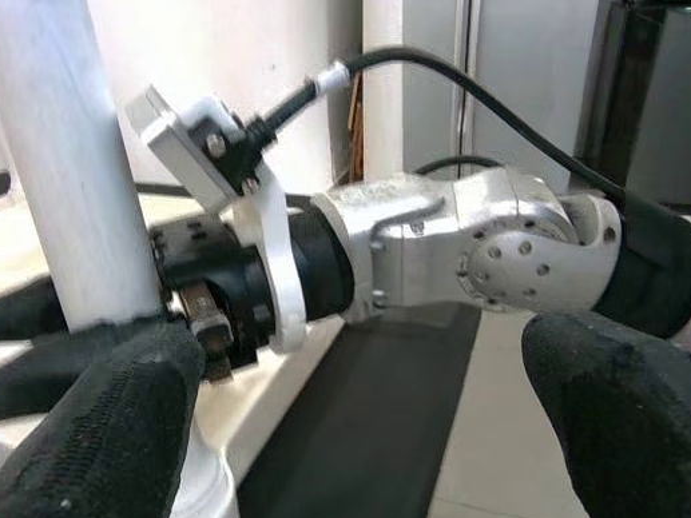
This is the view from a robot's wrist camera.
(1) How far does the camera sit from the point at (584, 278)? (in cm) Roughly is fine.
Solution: 23 centimetres
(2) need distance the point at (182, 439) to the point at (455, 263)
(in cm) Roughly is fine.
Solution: 16 centimetres
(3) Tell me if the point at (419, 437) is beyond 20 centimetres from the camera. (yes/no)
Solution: Yes
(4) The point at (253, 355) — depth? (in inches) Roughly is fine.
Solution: 8 inches
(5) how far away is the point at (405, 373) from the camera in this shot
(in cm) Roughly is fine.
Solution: 41 centimetres
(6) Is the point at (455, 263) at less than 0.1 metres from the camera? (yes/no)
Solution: No
